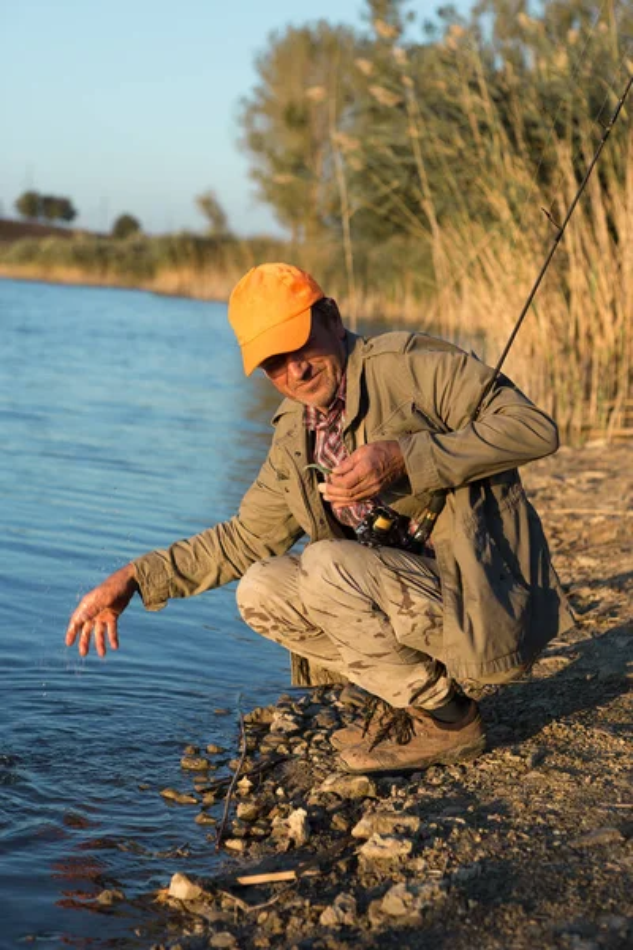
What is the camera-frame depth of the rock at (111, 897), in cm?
297.9
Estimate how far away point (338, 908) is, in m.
2.713
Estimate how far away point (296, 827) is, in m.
3.221
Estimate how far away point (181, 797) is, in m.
3.603
